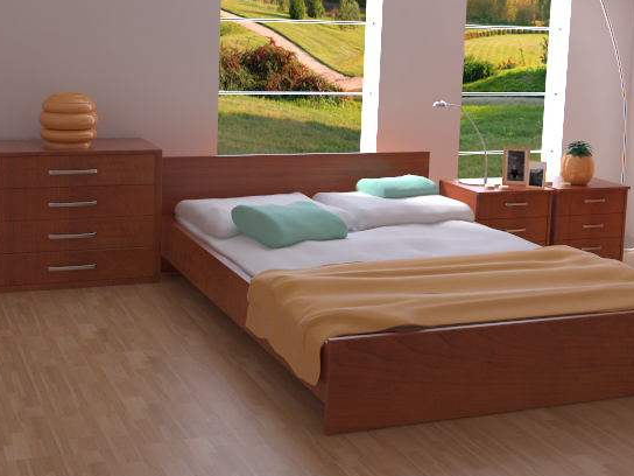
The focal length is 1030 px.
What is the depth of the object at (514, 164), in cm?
521.4
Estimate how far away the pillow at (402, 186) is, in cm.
506.4
